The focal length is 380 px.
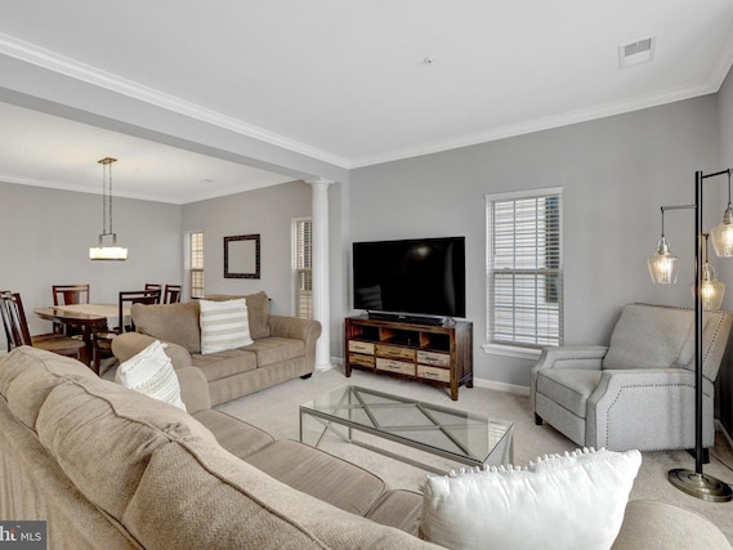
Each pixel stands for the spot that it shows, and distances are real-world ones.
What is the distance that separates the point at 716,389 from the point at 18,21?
5.17 m

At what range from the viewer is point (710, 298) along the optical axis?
7.57ft

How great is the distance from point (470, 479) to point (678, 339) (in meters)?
2.67

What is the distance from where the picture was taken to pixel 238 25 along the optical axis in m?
2.16

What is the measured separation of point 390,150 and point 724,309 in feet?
10.8

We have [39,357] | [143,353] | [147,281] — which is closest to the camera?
[39,357]

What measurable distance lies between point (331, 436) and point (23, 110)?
12.4ft

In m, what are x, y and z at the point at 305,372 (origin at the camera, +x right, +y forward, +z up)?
(-0.68, 4.24, -1.10)

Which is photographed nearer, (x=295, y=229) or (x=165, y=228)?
(x=295, y=229)

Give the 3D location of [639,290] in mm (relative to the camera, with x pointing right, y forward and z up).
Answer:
(2262, 3105, -128)

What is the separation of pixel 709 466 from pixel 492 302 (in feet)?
6.45

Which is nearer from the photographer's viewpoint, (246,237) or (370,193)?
(370,193)

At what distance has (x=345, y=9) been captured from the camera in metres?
2.02

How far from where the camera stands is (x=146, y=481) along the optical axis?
2.20 feet

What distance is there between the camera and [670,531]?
89 centimetres

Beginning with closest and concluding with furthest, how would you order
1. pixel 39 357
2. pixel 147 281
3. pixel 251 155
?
pixel 39 357 < pixel 251 155 < pixel 147 281

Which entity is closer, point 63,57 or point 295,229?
point 63,57

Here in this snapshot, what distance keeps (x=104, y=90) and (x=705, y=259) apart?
4.20m

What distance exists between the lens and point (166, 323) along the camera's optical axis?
359cm

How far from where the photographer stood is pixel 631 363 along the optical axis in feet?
9.02

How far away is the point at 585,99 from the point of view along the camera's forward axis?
3.10m

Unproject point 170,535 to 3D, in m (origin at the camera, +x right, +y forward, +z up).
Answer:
(-0.30, 0.58, -0.40)

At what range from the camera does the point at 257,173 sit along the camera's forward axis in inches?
216
